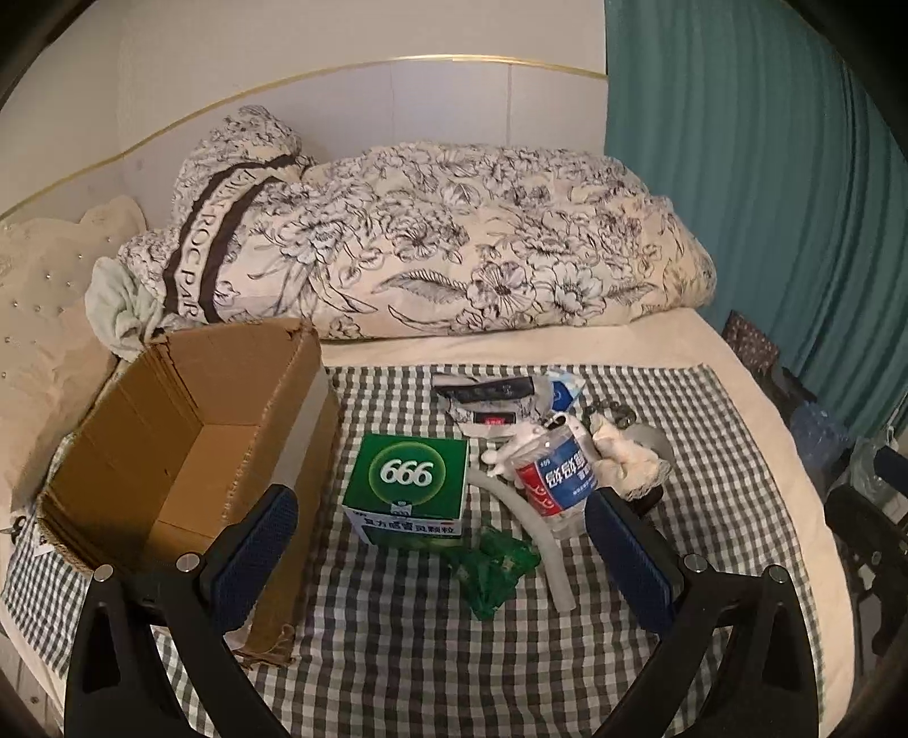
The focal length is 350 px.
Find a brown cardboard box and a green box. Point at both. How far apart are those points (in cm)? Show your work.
Brown cardboard box: at (225, 411), depth ≈ 37.8 cm
Green box: at (404, 495), depth ≈ 25.0 cm
Offset in the image plane ≈ 24.7 cm
Depth offset = 37.8 - 25.0 = 12.8 cm
Straight-line distance = √(offset in the image plane² + depth offset²) = √(24.7² + 12.8²) = 27.8 cm
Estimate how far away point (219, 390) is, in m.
0.358
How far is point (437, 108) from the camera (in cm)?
85.2
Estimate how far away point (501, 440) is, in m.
0.359
